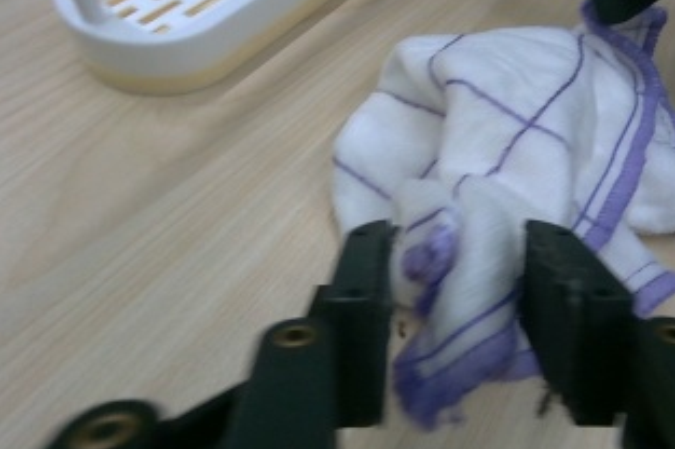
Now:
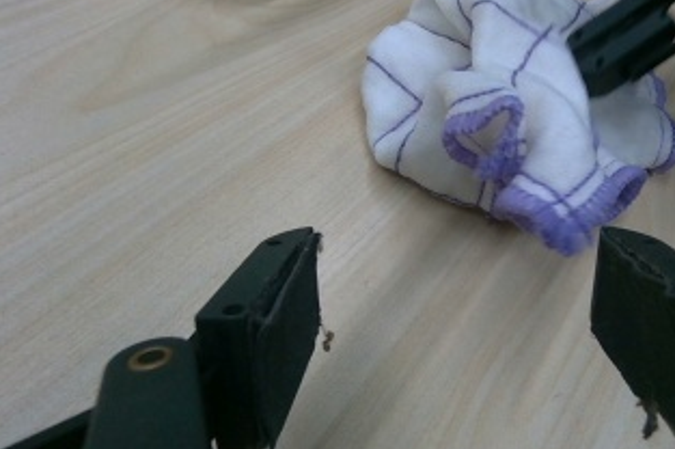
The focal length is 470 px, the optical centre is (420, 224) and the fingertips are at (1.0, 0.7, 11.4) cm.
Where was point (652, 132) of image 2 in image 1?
out of view
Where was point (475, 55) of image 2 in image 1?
[440, 158]
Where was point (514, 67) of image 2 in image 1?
[482, 173]
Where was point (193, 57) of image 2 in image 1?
[135, 188]
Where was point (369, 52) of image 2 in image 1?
[335, 153]
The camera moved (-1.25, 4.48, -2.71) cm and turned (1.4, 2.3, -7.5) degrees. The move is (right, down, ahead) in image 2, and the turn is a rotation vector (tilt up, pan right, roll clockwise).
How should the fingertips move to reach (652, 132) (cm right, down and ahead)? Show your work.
Match in image 1: out of view, so can't triangulate
Estimated depth ~ 20.5 cm
Right of the camera = (x - centre x) * depth / focal length = (652 - 420) * 20.5 / 470 = 10.1 cm
Down from the camera = (y - centre y) * depth / focal length = (132 - 224) * 20.5 / 470 = -4.0 cm
Offset = (right, down, depth) - fingertips = (10.1, -4.0, 20.5) - (1.0, 0.7, 11.4) = (9.1, -4.7, 9.1) cm
If I closed now, would that point be between the fingertips? no
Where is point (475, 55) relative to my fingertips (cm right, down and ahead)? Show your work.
Match in image 1: (440, 158)
Lens distortion: small
Without the rotation = (440, 158) rotated by (-1.4, -2.3, 7.5) degrees = (429, 172)
Disparity in y = 172 - 55 = 117 px
Pixels from centre = 172 - 224 = -52 px
Depth = (focal length * move down - pixels from centre * move ahead) / disparity = (470 * 4.48 - (-52) * (-2.71)) / 117 = (2105.6 - 140.92) / 117 = 1964.68 / 117 = 16.8 cm
Right of the camera = (x - centre x) * depth / focal length = (475 - 420) * 16.8 / 470 = 2.0 cm
Down from the camera = (y - centre y) * depth / focal length = (55 - 224) * 16.8 / 470 = -6.0 cm
Offset = (right, down, depth) - fingertips = (2.0, -6.0, 16.8) - (1.0, 0.7, 11.4) = (1.0, -6.7, 5.4) cm
If I closed now, would that point be between the fingertips? no
